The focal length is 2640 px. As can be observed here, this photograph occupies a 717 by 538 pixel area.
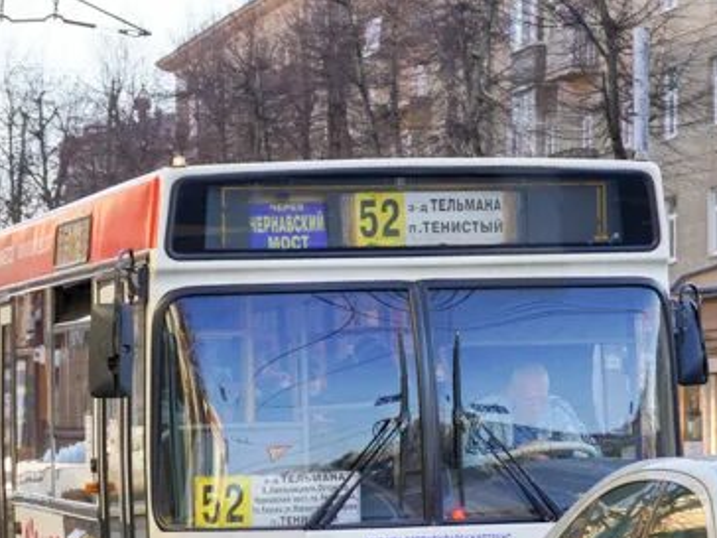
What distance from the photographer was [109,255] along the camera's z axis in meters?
12.8

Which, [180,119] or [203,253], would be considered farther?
[180,119]

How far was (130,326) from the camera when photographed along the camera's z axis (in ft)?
38.7

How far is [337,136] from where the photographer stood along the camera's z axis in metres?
57.2

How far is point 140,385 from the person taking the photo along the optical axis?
11906 millimetres

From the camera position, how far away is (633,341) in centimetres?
1213

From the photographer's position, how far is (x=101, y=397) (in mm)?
11852

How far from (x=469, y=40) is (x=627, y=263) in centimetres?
3968

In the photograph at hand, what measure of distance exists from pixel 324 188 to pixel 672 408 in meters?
1.91

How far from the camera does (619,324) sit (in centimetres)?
1216

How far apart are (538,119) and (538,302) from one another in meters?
46.1

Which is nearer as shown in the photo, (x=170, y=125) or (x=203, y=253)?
(x=203, y=253)

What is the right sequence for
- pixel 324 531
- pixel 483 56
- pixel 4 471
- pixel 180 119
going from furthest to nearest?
pixel 180 119
pixel 483 56
pixel 4 471
pixel 324 531

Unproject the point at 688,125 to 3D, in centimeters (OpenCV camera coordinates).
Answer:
(666, -290, 5318)

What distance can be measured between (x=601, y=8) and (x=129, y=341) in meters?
36.7

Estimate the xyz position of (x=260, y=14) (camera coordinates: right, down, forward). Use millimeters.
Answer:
(-2373, -6186, 64299)

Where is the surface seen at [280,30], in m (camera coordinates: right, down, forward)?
(-1.85, -5.66, 62.66)

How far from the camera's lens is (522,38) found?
57.3 m

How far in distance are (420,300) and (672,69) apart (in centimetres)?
3834

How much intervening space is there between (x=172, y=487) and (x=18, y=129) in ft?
227

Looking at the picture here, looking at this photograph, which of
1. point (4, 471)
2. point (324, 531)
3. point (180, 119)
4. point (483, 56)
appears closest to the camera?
point (324, 531)

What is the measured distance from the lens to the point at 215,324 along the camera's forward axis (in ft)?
38.8
